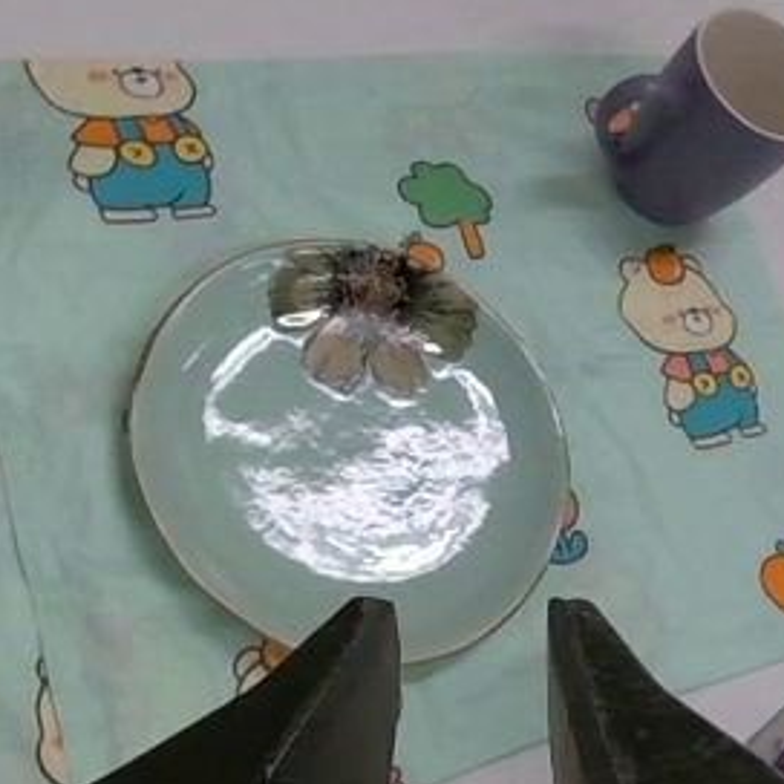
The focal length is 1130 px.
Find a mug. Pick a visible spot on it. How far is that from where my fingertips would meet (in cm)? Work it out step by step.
Where the fingertips would meet: pixel (465, 617), depth: about 14.9 cm
Mug: pixel (696, 134), depth: about 56.5 cm
Forward = object depth - fingertip depth = 56.5 - 14.9 = 41.6 cm
Right of the fingertips: about 9.9 cm
Down from the fingertips: about -19.7 cm
Distance = sqrt(forward^2 + right^2 + down^2) = sqrt(41.6^2 + 9.9^2 + (-19.7)^2) = 47.1 cm
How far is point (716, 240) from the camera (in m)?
0.653
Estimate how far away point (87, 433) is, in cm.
46.1
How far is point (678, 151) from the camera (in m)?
0.580
